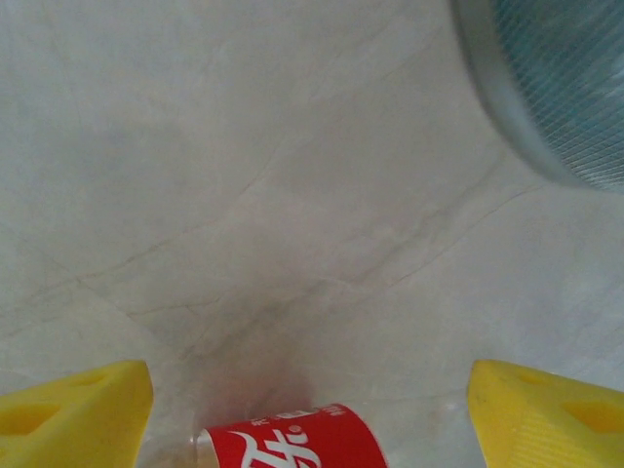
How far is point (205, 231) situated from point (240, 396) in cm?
6.1

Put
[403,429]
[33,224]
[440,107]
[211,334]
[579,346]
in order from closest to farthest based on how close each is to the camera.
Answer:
[33,224] → [211,334] → [440,107] → [403,429] → [579,346]

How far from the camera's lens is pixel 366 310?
152 mm

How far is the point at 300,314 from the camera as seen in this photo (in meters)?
0.141

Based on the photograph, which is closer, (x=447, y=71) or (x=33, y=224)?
(x=33, y=224)

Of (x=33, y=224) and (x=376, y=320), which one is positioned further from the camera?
(x=376, y=320)

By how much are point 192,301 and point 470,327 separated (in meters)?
0.126

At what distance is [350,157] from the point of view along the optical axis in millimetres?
138

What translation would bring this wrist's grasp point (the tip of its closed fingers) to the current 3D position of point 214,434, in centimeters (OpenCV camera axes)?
(-2.7, 2.2, 1.6)

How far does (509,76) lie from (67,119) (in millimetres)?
142

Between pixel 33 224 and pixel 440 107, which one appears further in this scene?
pixel 440 107

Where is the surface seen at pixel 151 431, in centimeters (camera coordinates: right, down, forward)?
(-5.1, 6.5, 12.6)

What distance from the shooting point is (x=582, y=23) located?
10.6 centimetres

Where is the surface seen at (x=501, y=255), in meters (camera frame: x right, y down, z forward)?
(0.091, 0.010, 0.177)

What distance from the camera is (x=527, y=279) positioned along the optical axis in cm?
18.7

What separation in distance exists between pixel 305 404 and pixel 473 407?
74 mm

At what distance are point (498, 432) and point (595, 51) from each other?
0.349 ft

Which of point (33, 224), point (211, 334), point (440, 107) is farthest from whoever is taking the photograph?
point (440, 107)

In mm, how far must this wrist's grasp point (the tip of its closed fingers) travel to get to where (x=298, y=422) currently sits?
31

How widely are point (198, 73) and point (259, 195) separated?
41 millimetres

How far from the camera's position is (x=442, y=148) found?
6.04 inches

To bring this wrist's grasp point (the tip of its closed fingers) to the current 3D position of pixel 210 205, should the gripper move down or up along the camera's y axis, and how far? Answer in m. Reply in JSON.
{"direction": "up", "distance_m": 0.045}

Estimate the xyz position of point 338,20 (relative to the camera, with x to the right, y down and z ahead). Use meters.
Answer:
(0.011, -0.072, 0.128)

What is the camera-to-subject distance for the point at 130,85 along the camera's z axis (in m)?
0.107

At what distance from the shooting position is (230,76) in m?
0.117

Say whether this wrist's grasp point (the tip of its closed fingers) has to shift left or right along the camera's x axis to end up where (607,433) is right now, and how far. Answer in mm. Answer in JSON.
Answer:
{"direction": "right", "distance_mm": 49}

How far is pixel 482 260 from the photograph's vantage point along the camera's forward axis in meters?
0.173
